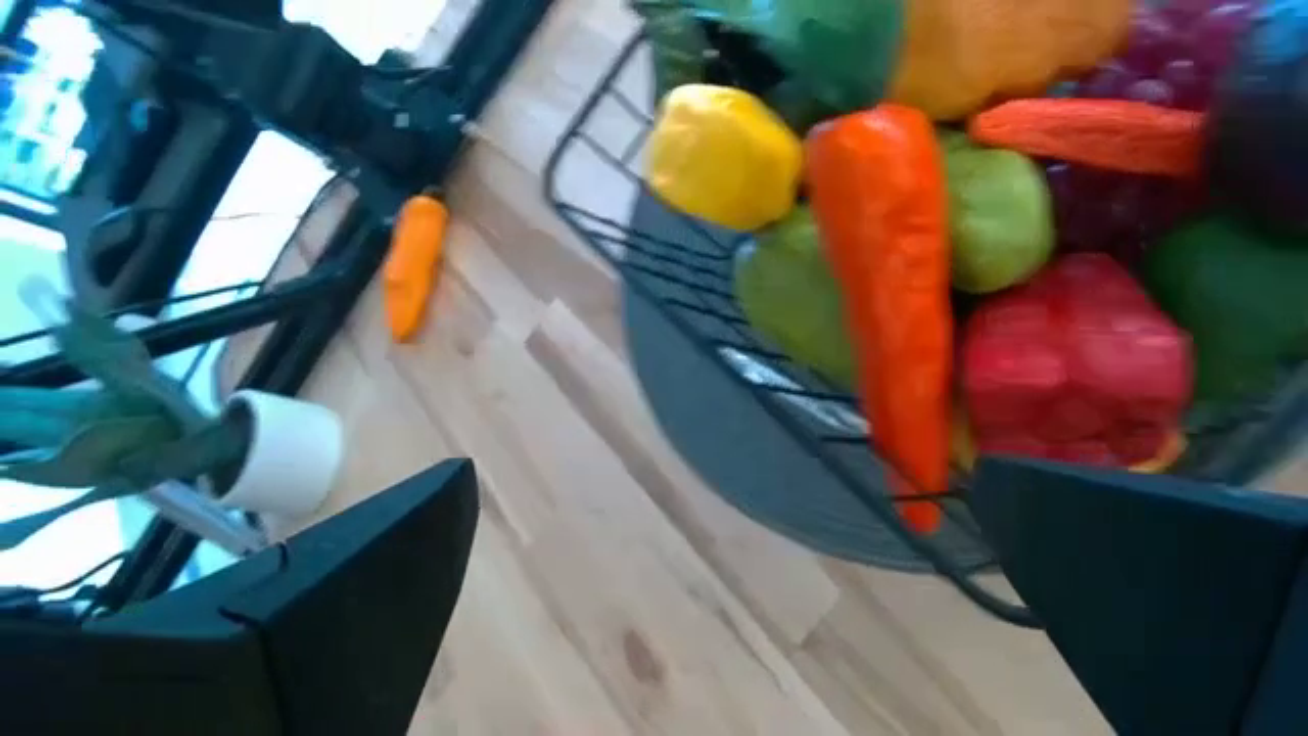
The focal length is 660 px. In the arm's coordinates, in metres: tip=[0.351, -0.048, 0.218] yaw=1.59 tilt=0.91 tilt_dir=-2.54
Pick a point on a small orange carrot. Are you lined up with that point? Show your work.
Small orange carrot: pixel (1110, 133)
Going straight down, the gripper lands at: (995, 566)
Error right in the picture ≈ 0.071 m
Error up in the picture ≈ 0.120 m
Picture right, in the arm's axes = (cos(yaw), sin(yaw)) = (cos(1.59), sin(1.59)) = (-0.019, 1.000)
Picture up, in the arm's axes = (-sin(yaw), cos(yaw)) = (-1.000, -0.019)
Move = error right × picture right + error up × picture up = 0.071 × (-0.019, 1.000) + 0.120 × (-1.000, -0.019) = (-0.121, 0.069) m
Goal = tip + move = (0.351, -0.048) + (-0.121, 0.069) = (0.230, 0.021) m
Distance to move = √((-0.121)² + 0.069²) = 0.139 m
Lined up (within 0.02 m)? 0.139 ≥ 0.02, so no
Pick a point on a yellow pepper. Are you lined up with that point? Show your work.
Yellow pepper: pixel (724, 154)
Going straight down, the gripper lands at: (995, 566)
Error right in the picture ≈ -0.040 m
Error up in the picture ≈ 0.133 m
Picture right, in the arm's axes = (cos(yaw), sin(yaw)) = (cos(1.59), sin(1.59)) = (-0.019, 1.000)
Picture up, in the arm's axes = (-sin(yaw), cos(yaw)) = (-1.000, -0.019)
Move = error right × picture right + error up × picture up = -0.040 × (-0.019, 1.000) + 0.133 × (-1.000, -0.019) = (-0.132, -0.043) m
Goal = tip + move = (0.351, -0.048) + (-0.132, -0.043) = (0.219, -0.091) m
Distance to move = √((-0.132)² + (-0.043)²) = 0.139 m
Lined up (within 0.02 m)? 0.139 ≥ 0.02, so no
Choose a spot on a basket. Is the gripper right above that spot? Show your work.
Basket: pixel (669, 254)
Going straight down, the gripper lands at: (995, 566)
Error right in the picture ≈ -0.158 m
Error up in the picture ≈ 0.196 m
Picture right, in the arm's axes = (cos(yaw), sin(yaw)) = (cos(1.59), sin(1.59)) = (-0.019, 1.000)
Picture up, in the arm's axes = (-sin(yaw), cos(yaw)) = (-1.000, -0.019)
Move = error right × picture right + error up × picture up = -0.158 × (-0.019, 1.000) + 0.196 × (-1.000, -0.019) = (-0.193, -0.162) m
Goal = tip + move = (0.351, -0.048) + (-0.193, -0.162) = (0.158, -0.210) m
Distance to move = √((-0.193)² + (-0.162)²) = 0.252 m
Lined up (within 0.02 m)? 0.252 ≥ 0.02, so no
